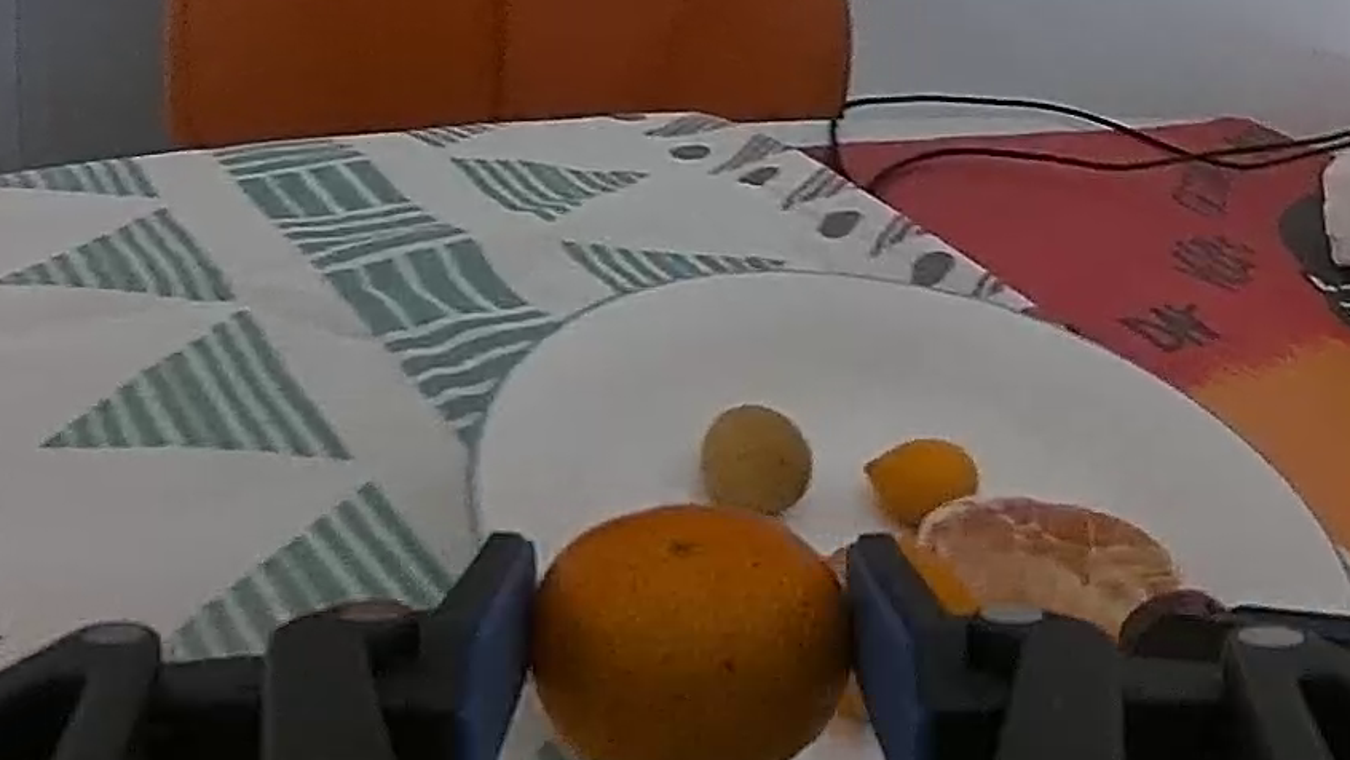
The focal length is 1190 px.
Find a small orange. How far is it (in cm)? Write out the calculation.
Position in the image: (918, 478)
Edge pixels: (878, 499), (969, 454)
Span in the image = √((969 - 878)² + (499 - 454)²) = 102 px
Actual span ≈ 2.6 cm
Depth = focal length × actual span / span in the image = 1190 × 2.6 / 102 = 30.3 cm
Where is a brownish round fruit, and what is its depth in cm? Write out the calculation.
Position in the image: (758, 463)
Edge pixels: (700, 447), (811, 469)
Span in the image = √((811 - 700)² + (469 - 447)²) = 113 px
Actual span ≈ 2.8 cm
Depth = focal length × actual span / span in the image = 1190 × 2.8 / 113 = 29.5 cm
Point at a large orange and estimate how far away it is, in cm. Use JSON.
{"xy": [688, 628], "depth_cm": 12.2}
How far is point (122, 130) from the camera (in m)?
1.524
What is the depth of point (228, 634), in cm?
22.4
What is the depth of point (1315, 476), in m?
0.372
